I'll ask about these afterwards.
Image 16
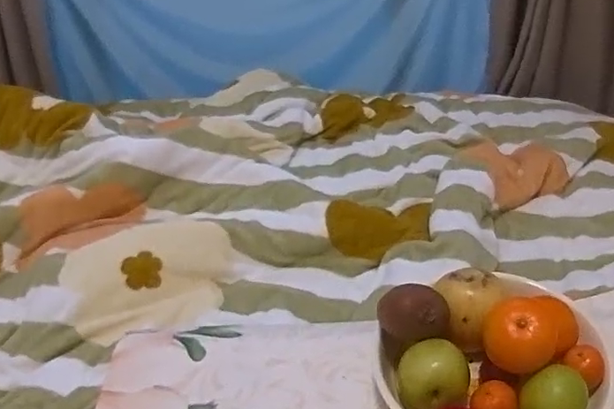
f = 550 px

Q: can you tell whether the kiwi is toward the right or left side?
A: right
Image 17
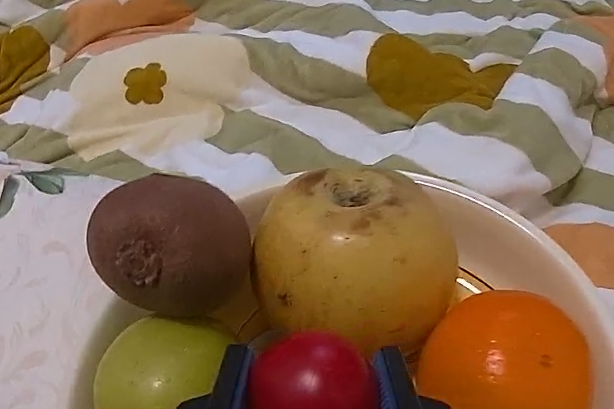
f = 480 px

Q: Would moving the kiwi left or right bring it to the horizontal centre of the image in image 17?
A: right
